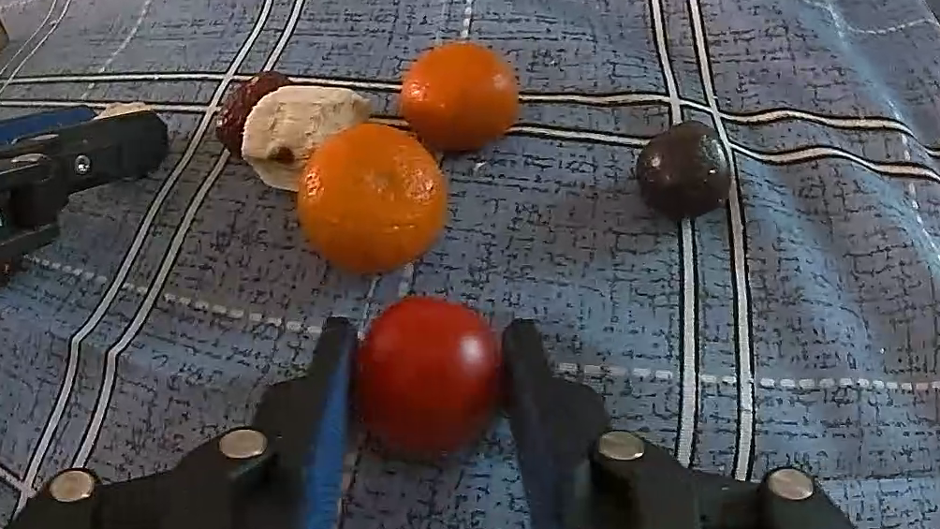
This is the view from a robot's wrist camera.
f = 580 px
Give your best guess for how wide the orange seen at (373, 192) is. Use mm.
34 mm
The orange seen at (373, 192) is how far from the camera? Use mm.
126 mm
Estimate the true distance between the orange seen at (373, 192) and the darker fruit seen at (684, 175). Use mm.
76 mm
